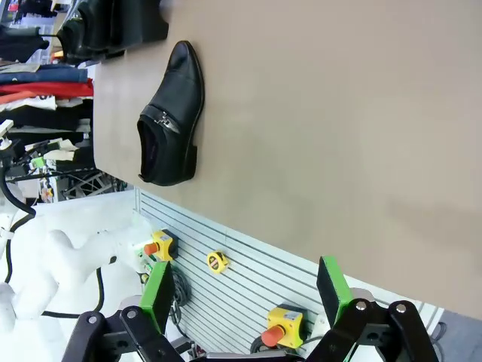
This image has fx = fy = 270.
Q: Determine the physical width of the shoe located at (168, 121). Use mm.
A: 101
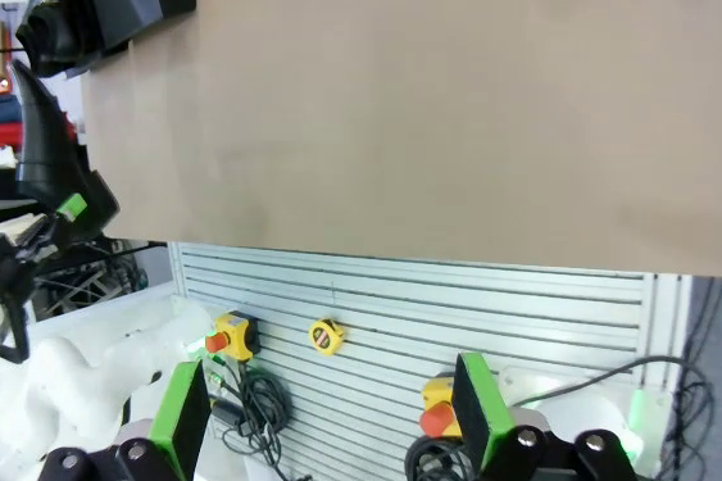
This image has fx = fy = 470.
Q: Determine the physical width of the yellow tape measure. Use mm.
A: 58
